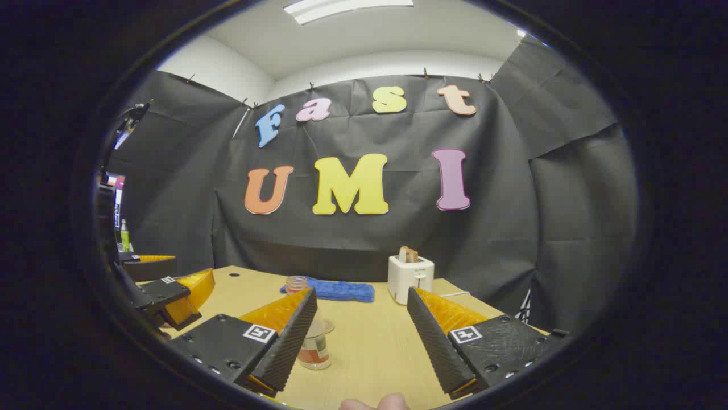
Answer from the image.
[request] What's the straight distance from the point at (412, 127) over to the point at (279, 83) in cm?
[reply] 214.1 centimetres
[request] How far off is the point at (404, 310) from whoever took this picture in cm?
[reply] 48.7 centimetres
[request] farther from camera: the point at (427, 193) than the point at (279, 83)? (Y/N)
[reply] N
